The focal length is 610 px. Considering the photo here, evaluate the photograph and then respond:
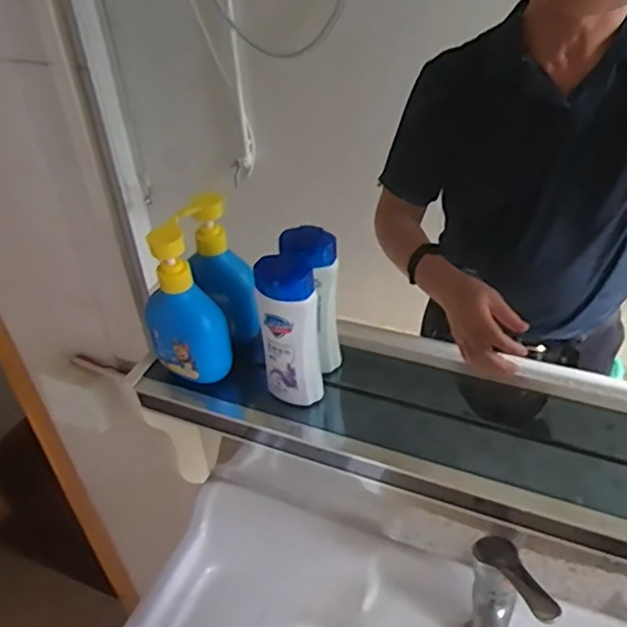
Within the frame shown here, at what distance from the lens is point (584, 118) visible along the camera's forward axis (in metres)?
0.851

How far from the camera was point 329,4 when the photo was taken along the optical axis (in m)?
1.672

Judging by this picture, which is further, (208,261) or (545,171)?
(545,171)

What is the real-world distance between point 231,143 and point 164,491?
1.158 meters

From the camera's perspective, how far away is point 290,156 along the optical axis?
6.675ft

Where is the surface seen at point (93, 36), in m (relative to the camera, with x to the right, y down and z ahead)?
(-0.645, -0.812, 1.797)

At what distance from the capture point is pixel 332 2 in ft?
5.474

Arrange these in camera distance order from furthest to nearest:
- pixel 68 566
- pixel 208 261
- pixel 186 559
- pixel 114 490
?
pixel 68 566
pixel 114 490
pixel 186 559
pixel 208 261

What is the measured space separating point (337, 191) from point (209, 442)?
1417 millimetres

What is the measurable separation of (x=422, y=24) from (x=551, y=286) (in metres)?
1.120

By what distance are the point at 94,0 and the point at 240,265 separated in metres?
1.490

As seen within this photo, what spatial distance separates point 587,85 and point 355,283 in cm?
137.1

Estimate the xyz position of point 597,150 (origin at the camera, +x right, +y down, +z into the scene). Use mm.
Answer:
(398, -228, 859)

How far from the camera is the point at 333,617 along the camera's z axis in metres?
0.755

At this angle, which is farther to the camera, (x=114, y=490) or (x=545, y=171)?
(x=114, y=490)

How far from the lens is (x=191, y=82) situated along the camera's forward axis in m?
2.025

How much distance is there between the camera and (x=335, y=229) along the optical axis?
213.0 centimetres

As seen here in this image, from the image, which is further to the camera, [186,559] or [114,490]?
[114,490]

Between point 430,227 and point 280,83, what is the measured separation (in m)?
1.023

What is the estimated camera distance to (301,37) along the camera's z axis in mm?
1744

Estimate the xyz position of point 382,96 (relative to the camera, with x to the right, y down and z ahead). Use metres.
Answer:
(0.217, -0.678, 1.916)

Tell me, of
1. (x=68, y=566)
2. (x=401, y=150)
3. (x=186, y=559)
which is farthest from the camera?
(x=68, y=566)

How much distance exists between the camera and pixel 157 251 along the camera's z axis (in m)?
0.544
